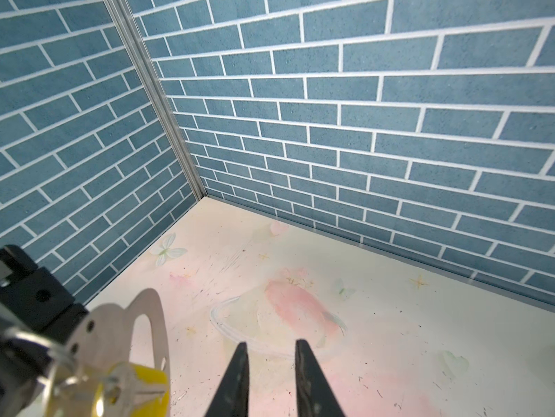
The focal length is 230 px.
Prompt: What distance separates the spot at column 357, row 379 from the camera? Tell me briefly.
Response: Depth: 370 millimetres.

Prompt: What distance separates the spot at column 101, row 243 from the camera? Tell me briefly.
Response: Depth: 602 millimetres.

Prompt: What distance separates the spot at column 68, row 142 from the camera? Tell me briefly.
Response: Depth: 503 millimetres.

